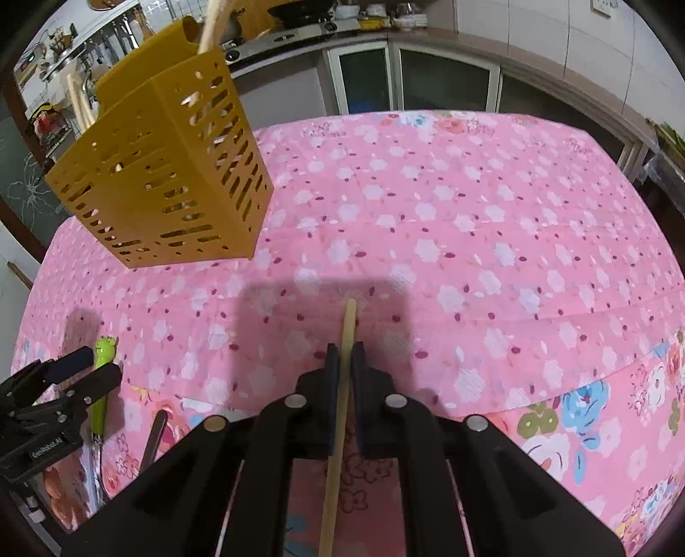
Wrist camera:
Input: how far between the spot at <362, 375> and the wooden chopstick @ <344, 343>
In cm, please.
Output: Around 3.5 centimetres
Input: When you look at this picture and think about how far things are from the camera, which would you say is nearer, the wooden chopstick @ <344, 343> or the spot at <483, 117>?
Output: The wooden chopstick @ <344, 343>
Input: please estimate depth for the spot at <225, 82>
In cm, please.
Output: Around 11.7 centimetres
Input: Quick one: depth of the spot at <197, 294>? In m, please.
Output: Around 0.161 metres
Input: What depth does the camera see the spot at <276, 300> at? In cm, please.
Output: Around 14.9 centimetres
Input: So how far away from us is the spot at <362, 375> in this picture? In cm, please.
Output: Around 9.2 centimetres
